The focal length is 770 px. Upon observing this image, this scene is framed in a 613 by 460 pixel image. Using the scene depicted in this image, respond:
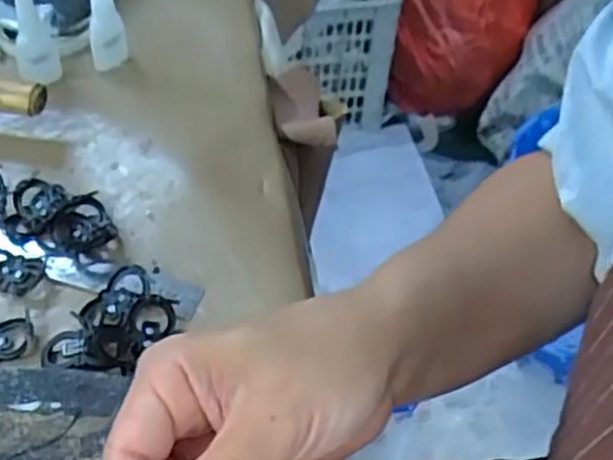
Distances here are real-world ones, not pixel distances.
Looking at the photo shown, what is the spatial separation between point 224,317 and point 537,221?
17.2cm

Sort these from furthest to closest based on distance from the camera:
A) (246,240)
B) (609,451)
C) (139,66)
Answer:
(139,66) → (246,240) → (609,451)

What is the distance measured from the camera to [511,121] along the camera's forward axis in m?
1.460

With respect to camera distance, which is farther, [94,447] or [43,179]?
[43,179]

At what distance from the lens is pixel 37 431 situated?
0.356m

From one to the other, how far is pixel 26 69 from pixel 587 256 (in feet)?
1.287

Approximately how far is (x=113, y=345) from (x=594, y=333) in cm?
24.2

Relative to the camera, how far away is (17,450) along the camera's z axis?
0.347 meters

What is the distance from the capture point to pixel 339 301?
27.2cm

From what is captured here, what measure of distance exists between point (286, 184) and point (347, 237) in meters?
0.790

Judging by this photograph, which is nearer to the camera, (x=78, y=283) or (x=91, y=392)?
(x=91, y=392)

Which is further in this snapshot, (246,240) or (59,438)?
(246,240)

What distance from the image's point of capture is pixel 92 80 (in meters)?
0.585

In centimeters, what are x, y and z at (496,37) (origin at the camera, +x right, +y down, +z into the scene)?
(32.1, -32.2, 144.2)

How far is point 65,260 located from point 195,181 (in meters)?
0.103

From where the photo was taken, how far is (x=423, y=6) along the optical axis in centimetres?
140.4

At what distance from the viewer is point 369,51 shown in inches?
58.11

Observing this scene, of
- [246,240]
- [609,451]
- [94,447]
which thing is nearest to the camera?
[609,451]

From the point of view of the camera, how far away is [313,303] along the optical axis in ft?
0.886

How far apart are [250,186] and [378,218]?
89.4cm

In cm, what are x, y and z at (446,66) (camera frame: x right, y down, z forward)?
(24.2, -28.2, 147.0)

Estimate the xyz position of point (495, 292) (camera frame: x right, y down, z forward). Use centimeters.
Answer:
(7.6, 2.7, 32.2)

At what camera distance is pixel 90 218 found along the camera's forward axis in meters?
0.478
